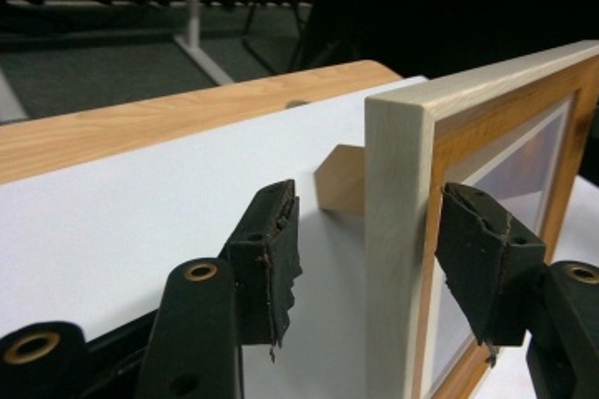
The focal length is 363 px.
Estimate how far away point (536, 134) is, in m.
0.202
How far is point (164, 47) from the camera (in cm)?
168.7
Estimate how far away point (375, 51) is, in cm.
148.6
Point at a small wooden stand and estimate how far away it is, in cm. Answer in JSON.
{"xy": [342, 178], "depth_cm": 32.8}
